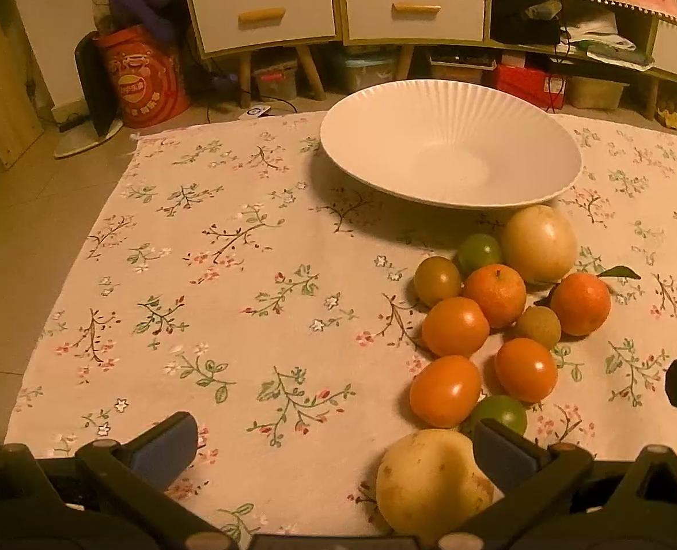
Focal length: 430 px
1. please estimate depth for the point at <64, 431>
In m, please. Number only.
0.20
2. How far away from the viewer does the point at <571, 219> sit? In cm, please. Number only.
29
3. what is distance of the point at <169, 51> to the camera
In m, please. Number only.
1.11
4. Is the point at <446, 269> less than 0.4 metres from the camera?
Yes
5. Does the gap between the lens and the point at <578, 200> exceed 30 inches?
No
